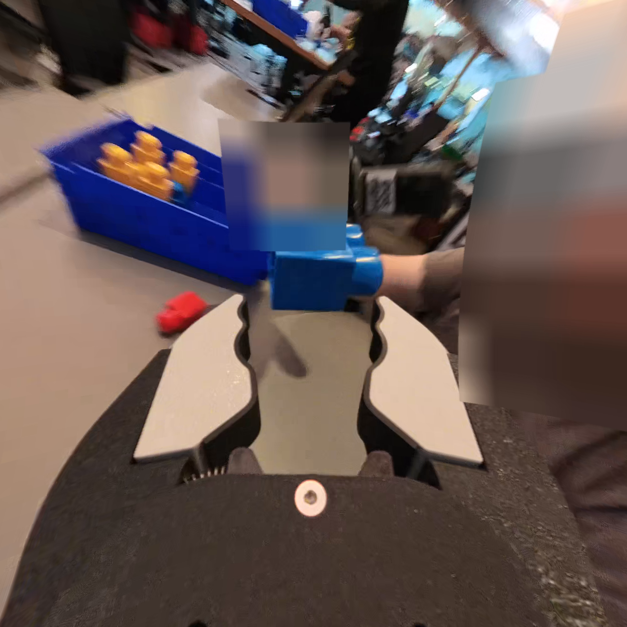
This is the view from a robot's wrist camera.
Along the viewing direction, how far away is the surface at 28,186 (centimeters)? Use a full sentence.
In this image, the depth of the surface at 28,186 is roughly 38.4 cm.

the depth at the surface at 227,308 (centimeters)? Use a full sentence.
The surface at 227,308 appears at a camera distance of 11.3 cm.

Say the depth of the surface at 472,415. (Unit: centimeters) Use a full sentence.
The depth of the surface at 472,415 is 7.0 cm.

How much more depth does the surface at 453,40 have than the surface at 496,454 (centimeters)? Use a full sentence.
The surface at 453,40 sits deeper in the scene than the surface at 496,454, by 435.5 cm.

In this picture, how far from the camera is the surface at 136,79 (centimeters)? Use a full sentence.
Looking through the camera, the surface at 136,79 is about 247.4 cm away.

